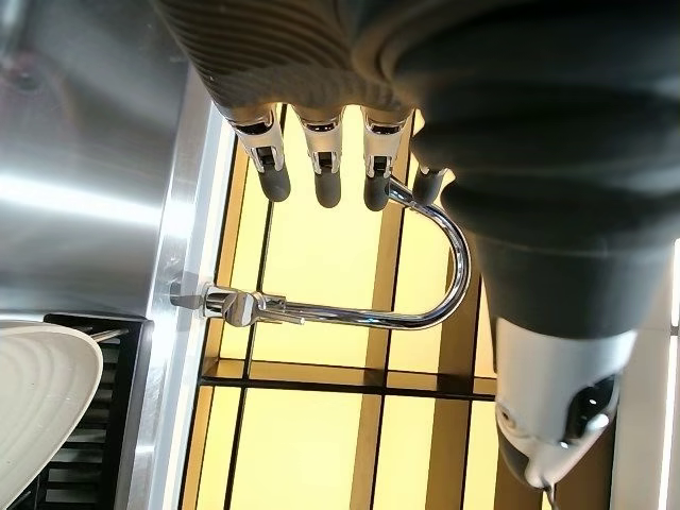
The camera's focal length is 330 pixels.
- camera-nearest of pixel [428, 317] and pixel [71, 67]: pixel [71, 67]
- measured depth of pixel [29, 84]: 12.2 in
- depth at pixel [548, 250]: 2.2 in
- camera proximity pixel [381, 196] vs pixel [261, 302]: pixel [381, 196]
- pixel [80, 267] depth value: 12.4 in
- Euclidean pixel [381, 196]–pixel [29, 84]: 14.6 in
